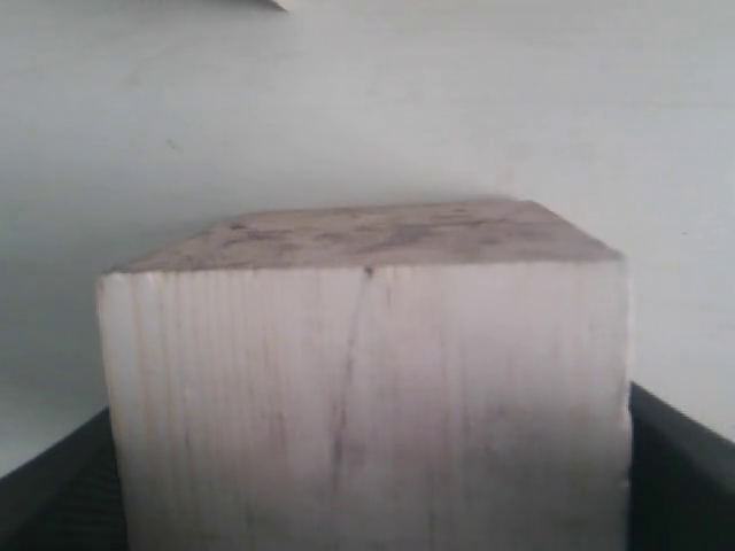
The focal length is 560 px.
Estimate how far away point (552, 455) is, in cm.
7.4
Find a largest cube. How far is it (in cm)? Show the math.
Location: (394, 378)
Edges: (107, 375), (626, 375)
Size in the image = 626 - 107 = 519 px
True size ~ 6.8 cm
Distance from the camera = focal length * true size / size in the image = 560 * 6.8 / 519 = 7.3 cm
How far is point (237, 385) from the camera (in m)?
0.075
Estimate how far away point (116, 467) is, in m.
0.090
